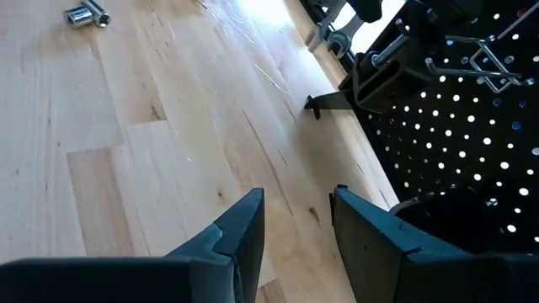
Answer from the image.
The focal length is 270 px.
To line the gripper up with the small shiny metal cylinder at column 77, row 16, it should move 21.3 cm left and 9.0 cm up.
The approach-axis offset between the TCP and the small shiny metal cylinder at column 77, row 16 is 21.2 cm.
